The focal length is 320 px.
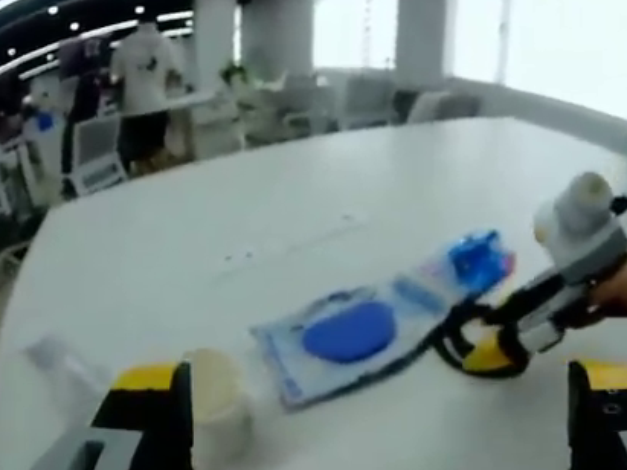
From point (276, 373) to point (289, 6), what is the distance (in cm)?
545.8

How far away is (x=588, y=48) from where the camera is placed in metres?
1.287

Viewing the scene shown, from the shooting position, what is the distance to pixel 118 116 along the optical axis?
1.936 metres

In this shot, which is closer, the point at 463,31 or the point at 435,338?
the point at 435,338

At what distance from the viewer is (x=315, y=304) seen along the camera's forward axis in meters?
0.382

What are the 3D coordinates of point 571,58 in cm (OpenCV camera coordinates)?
(168.1, -122.9, 143.3)

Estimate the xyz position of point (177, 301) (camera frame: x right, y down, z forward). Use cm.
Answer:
(-19.0, 9.0, 41.4)

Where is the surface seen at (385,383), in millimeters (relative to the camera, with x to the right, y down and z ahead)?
(65, 147, 289)

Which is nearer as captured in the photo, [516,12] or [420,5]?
[516,12]

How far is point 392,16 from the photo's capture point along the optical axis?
8.920 ft

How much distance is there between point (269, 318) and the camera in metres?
0.382

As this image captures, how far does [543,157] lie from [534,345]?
40.34 inches

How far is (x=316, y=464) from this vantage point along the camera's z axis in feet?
0.731

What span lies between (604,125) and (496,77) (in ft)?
3.153

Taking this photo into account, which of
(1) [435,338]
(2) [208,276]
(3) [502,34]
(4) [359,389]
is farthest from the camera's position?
(3) [502,34]

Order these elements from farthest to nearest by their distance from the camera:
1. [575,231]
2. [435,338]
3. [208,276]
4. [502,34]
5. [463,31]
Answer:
[463,31], [502,34], [208,276], [435,338], [575,231]

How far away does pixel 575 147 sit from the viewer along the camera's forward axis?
1120 mm

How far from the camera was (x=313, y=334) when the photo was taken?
34.2cm

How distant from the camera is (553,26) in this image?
56.97 inches

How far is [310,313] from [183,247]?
283 mm

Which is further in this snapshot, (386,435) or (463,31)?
(463,31)

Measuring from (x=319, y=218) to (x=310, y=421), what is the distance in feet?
1.272

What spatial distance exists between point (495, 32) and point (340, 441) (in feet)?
9.066
